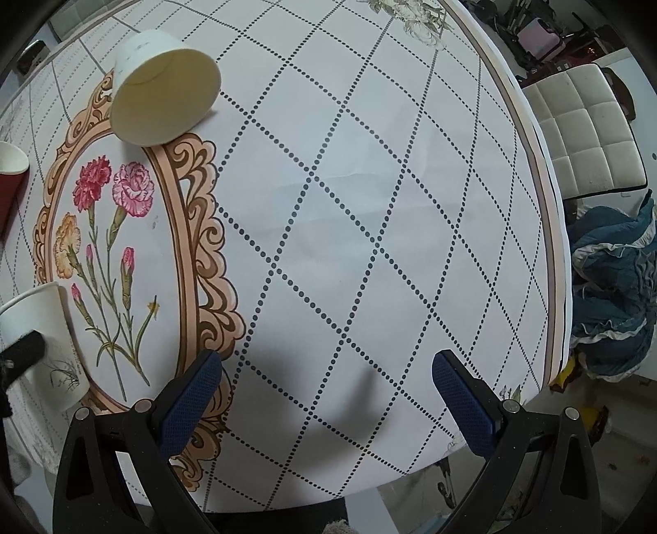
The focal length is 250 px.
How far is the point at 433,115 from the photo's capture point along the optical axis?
170mm

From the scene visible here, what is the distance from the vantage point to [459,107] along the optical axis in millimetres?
175

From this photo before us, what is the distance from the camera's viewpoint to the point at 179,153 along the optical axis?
0.460 ft

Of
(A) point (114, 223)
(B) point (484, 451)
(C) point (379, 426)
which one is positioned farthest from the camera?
(C) point (379, 426)

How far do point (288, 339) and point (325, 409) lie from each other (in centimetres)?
6.1

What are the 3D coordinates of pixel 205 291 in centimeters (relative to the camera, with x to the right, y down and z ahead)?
(-7.8, 0.8, 15.0)

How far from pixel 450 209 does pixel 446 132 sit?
7.1 cm

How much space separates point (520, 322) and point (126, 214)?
358mm

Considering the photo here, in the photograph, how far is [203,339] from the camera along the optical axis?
0.496 feet

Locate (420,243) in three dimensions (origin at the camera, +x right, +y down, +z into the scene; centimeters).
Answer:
(6.7, -2.6, 17.3)

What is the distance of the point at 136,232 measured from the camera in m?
0.138

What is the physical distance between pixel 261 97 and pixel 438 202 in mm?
155

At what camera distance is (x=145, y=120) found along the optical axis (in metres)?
0.103

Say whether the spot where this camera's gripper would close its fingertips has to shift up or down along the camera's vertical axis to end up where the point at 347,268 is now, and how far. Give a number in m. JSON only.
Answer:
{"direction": "up", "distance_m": 0.044}

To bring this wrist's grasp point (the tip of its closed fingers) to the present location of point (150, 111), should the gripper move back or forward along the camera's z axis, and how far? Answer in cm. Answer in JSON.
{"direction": "back", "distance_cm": 2.9}

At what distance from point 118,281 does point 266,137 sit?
0.484 ft

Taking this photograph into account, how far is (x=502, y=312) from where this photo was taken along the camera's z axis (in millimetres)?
193

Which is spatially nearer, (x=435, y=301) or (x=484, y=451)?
(x=484, y=451)

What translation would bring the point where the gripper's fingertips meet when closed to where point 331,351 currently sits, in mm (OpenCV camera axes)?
(2, 12, 37)

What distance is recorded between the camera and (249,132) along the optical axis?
0.148 metres

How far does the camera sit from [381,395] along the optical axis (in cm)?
17.5

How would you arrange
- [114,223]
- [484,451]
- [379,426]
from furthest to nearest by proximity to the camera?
[379,426] → [114,223] → [484,451]

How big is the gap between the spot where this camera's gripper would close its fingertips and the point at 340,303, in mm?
42

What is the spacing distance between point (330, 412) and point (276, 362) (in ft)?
0.185

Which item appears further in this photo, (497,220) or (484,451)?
(497,220)

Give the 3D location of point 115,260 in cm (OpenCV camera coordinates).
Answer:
(-15.3, -1.3, 13.6)

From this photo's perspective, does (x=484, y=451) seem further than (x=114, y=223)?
No
